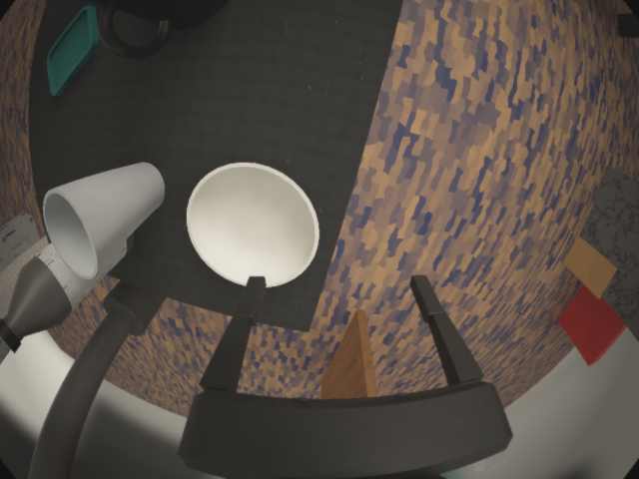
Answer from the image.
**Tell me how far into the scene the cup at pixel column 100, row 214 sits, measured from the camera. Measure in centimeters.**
11.4

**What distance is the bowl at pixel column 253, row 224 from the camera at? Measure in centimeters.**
21.6

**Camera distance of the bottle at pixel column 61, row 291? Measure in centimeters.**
11.9

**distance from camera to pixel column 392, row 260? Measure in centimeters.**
114.4

